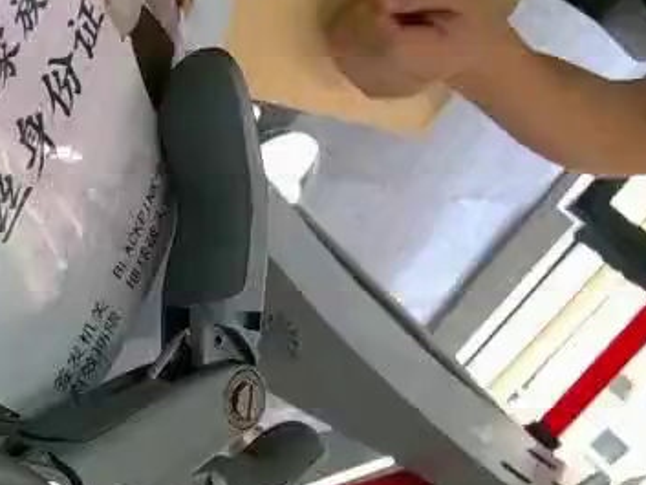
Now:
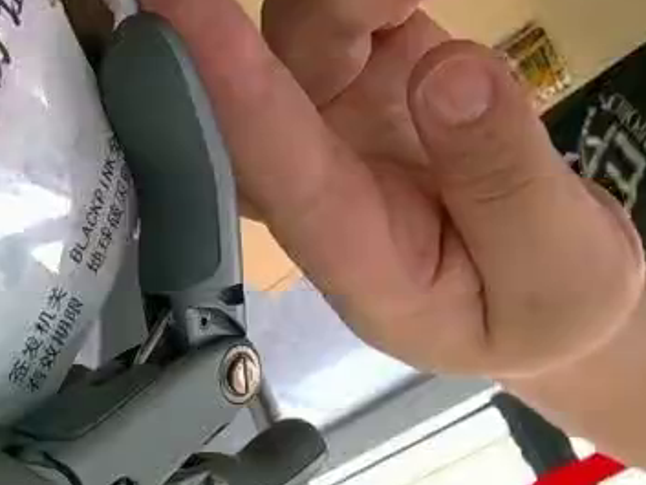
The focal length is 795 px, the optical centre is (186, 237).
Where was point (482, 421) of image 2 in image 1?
[574, 262]
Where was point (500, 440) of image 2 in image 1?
[598, 272]
